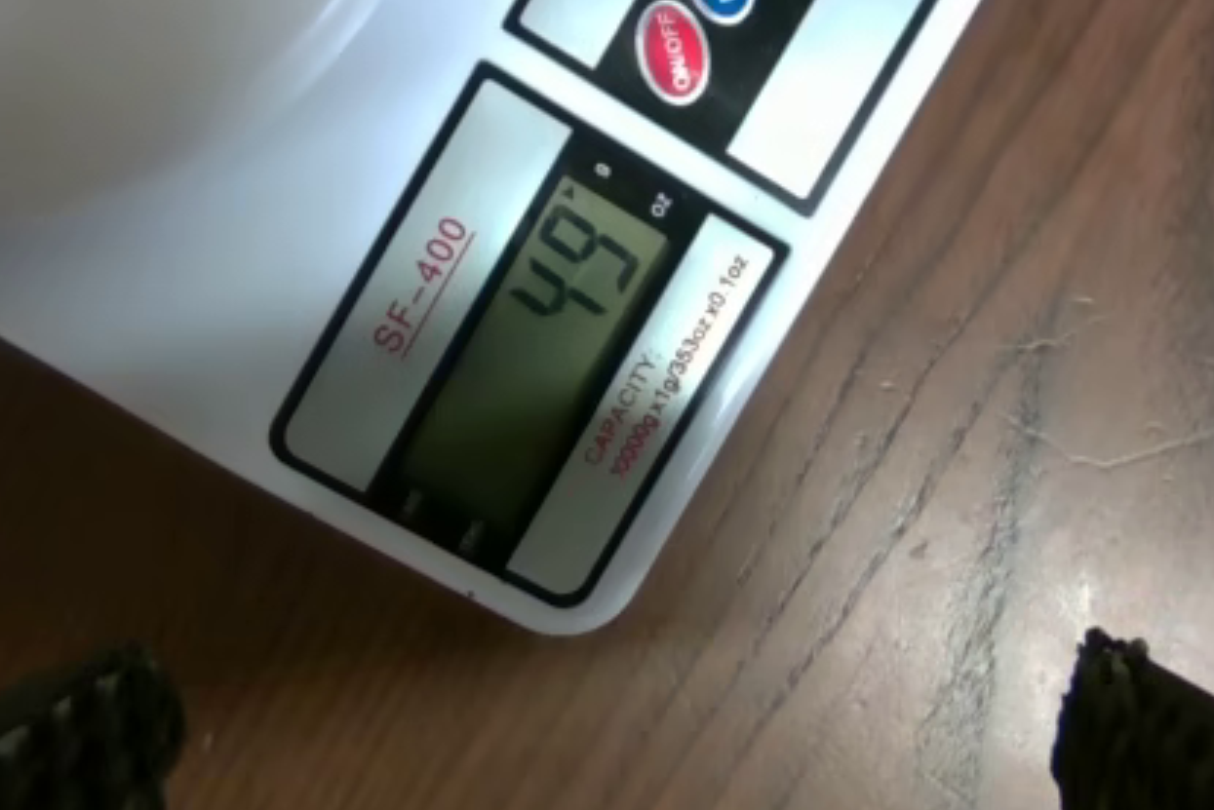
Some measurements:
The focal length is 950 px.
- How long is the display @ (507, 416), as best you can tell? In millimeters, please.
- That's around 53mm.
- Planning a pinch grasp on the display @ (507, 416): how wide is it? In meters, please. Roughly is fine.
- Something like 0.02m.
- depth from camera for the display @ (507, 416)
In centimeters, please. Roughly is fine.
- The camera is 15cm from the display @ (507, 416).
